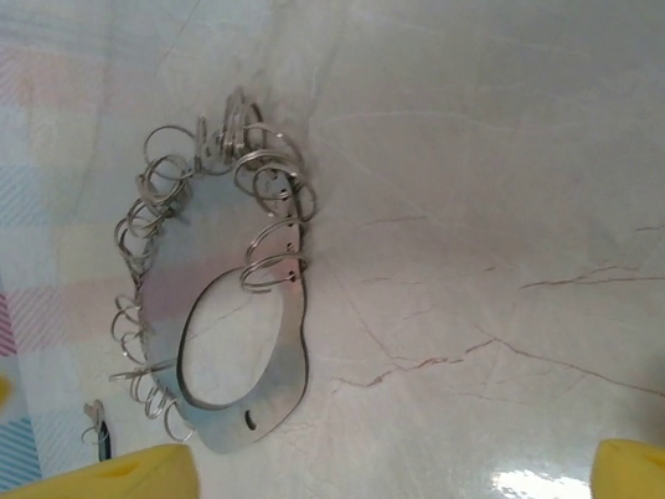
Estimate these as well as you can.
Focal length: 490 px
The arm's lateral step to align the jaws with the key at (99, 435) is 9.0 in to the left.
The key at (99, 435) lies at roughly 15.0 in from the camera.
